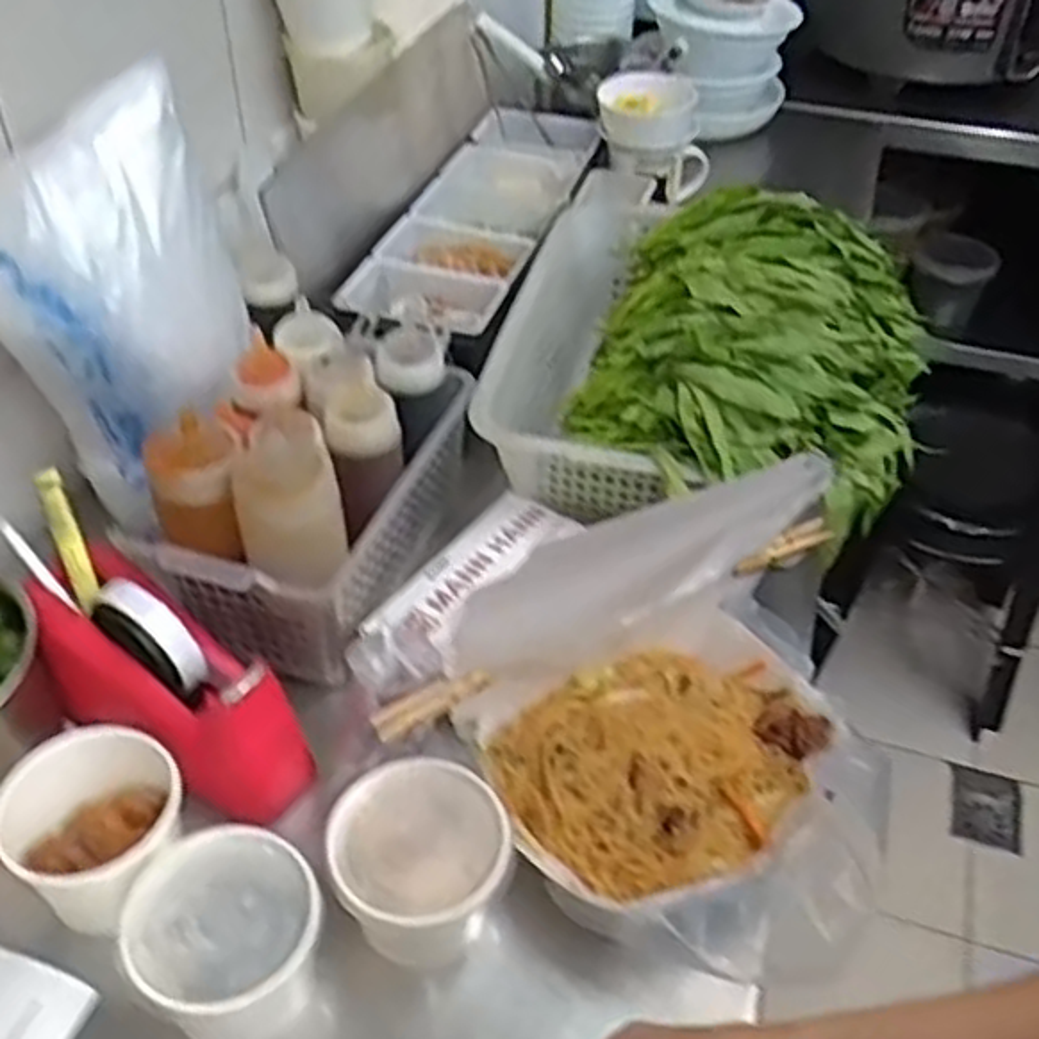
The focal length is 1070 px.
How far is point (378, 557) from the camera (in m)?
0.69
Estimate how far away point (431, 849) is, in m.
0.57
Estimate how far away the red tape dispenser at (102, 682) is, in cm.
68.8
